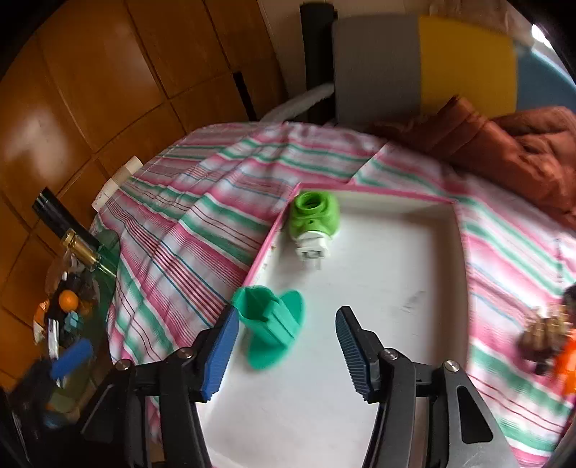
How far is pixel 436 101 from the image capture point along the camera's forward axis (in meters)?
0.511

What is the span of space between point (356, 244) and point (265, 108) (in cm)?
122.4

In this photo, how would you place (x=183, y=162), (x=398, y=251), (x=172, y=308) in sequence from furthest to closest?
(x=183, y=162)
(x=172, y=308)
(x=398, y=251)

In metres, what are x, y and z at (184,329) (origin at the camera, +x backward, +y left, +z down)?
(-0.204, 0.107, 0.081)

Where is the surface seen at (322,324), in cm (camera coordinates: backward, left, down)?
(-17.7, -3.0, 6.1)

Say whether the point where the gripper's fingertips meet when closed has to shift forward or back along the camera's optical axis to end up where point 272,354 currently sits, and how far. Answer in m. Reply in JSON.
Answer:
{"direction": "forward", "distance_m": 0.037}

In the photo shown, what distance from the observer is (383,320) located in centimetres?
16.4

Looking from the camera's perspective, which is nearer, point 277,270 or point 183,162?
point 277,270

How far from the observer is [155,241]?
32.4 centimetres

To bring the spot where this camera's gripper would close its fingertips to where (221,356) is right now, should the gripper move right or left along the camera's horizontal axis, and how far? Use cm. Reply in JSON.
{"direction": "left", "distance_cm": 2.9}

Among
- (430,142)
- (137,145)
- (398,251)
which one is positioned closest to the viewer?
(398,251)

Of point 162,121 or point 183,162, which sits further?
point 162,121

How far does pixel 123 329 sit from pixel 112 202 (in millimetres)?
528

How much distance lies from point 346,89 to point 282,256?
873mm

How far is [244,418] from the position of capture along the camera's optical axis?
0.140m

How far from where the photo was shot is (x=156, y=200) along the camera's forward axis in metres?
0.409

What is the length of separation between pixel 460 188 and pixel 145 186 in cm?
68.9

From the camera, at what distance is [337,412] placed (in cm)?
13.0

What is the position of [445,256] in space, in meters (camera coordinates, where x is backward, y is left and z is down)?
(-0.179, -0.158, 0.004)

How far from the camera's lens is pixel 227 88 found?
85.9 centimetres

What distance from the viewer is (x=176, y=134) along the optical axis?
0.785 metres

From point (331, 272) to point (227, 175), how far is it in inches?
10.29

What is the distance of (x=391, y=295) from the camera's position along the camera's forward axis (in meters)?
0.176

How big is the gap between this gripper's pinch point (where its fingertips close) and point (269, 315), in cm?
1.3

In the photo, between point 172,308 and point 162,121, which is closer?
point 172,308

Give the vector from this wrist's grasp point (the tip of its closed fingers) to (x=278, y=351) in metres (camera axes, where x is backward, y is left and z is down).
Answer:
(-0.037, 0.008, 0.044)

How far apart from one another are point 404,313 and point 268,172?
0.934 ft
